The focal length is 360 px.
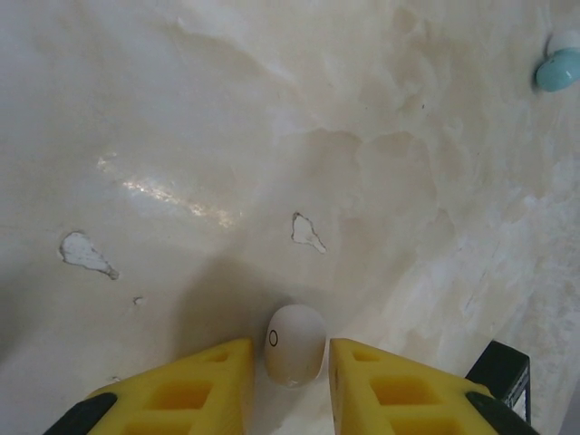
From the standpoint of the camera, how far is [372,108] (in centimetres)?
10.1

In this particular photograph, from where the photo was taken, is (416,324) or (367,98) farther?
(416,324)

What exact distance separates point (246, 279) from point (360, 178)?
44mm

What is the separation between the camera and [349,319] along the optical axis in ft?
0.38

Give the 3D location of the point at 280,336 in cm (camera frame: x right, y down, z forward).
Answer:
(-0.2, 2.9, 8.9)

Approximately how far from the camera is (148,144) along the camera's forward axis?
0.07 m

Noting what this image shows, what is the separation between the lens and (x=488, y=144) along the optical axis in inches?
5.77

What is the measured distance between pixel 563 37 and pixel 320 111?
0.14m

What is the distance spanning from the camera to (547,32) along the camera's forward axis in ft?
0.52

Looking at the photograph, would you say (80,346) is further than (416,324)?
No

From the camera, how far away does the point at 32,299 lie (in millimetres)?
61

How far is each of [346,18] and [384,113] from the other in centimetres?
2.8

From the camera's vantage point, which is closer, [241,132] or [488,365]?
[241,132]

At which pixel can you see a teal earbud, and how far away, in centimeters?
(557, 69), 14.9 centimeters

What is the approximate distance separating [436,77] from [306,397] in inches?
4.38

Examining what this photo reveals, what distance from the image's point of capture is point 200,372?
0.07 meters

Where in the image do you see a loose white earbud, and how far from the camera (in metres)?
(294, 343), 0.088 metres

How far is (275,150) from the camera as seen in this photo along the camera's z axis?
0.09 meters

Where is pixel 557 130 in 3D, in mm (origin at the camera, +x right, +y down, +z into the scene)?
(144, -49, 189)
